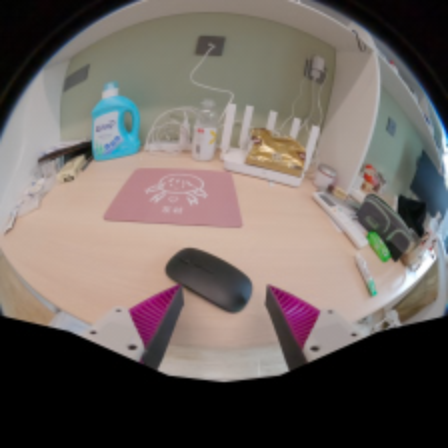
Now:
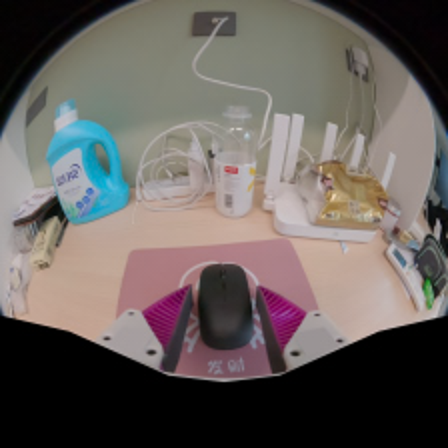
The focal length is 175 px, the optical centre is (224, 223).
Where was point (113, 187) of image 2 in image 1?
[131, 138]
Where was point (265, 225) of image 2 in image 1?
[218, 166]
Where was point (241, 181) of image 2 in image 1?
[205, 137]
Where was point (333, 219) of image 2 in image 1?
[258, 160]
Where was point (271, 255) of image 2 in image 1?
[216, 176]
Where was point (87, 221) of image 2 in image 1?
[108, 158]
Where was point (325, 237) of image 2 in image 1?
[255, 174]
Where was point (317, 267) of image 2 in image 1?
[244, 186]
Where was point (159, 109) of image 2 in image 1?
[168, 97]
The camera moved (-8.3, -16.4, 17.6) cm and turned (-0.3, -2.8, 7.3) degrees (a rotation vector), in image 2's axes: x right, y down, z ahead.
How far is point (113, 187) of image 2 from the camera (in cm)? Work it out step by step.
Same point in image 1: (131, 138)
Lens distortion: too large to triangulate
Depth by eye ≈ 30.3 cm
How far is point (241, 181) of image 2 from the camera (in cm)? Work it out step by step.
Same point in image 1: (205, 137)
Lens distortion: too large to triangulate
Depth by eye ≈ 25.5 cm
